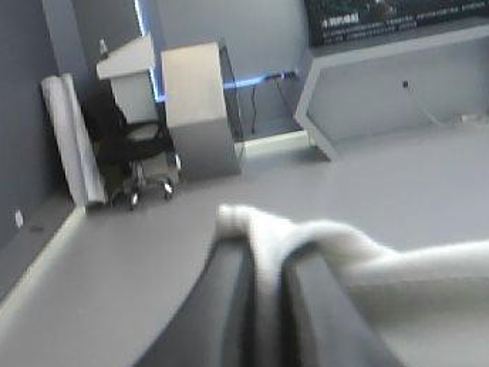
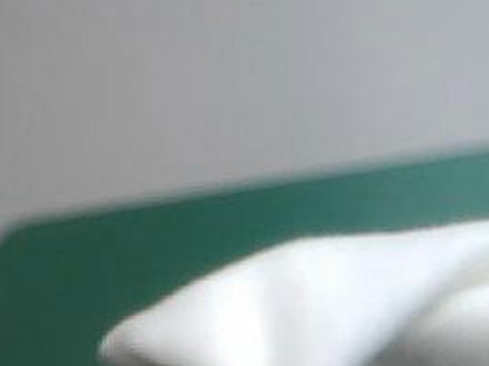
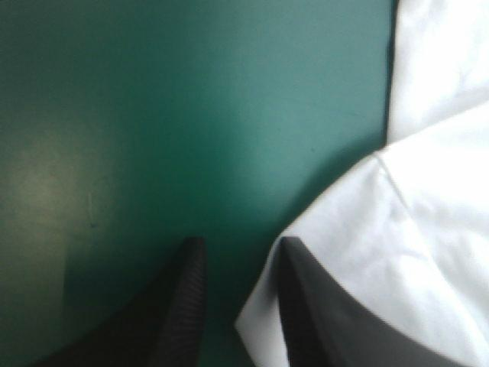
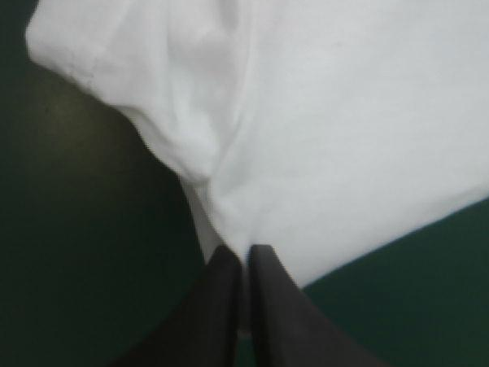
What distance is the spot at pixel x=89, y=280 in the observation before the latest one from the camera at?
12.3 centimetres

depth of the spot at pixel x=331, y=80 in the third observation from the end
200.8 centimetres

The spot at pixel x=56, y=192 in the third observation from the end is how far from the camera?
205.8 centimetres

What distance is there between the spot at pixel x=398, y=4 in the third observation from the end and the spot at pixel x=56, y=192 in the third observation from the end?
89.0 centimetres

